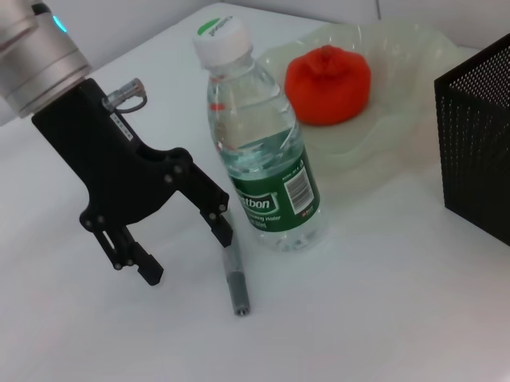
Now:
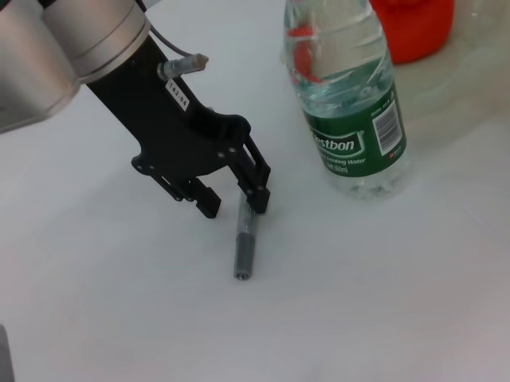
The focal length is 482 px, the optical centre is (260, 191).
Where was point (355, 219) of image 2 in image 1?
[276, 271]
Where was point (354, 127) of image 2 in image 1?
[268, 189]
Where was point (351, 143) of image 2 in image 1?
[266, 202]
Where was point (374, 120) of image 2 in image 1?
[285, 184]
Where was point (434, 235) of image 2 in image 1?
[344, 283]
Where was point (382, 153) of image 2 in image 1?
[295, 212]
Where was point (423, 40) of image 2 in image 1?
[334, 112]
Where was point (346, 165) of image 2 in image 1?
[264, 221]
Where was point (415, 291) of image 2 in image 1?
[327, 336]
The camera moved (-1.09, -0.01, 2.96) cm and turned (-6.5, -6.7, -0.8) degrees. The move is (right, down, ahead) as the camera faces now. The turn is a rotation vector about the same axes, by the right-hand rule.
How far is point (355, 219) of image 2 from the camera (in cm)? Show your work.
In image 1: (276, 271)
Lens distortion: small
Without the rotation = (276, 271) rotated by (6.5, 6.7, 0.8) degrees = (332, 217)
Parallax in x = 332 - 355 = -23 px
Pixels from centre = 332 - 260 = 72 px
Depth = (focal length · move right - pixels from centre · move ahead) / parallax = (482 · (-1.09) - 72 · 2.96) / (-23) = (-525.38 - 213.12) / (-23) = -738.5 / (-23) = 32.1 cm
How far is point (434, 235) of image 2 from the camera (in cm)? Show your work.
In image 1: (344, 283)
Lens distortion: small
Without the rotation = (344, 283) rotated by (6.5, 6.7, 0.8) degrees = (401, 231)
Parallax in x = 401 - 434 = -33 px
Pixels from centre = 401 - 260 = 141 px
Depth = (focal length · move right - pixels from centre · move ahead) / parallax = (482 · (-1.09) - 141 · 2.96) / (-33) = (-525.38 - 417.36) / (-33) = -942.74 / (-33) = 28.6 cm
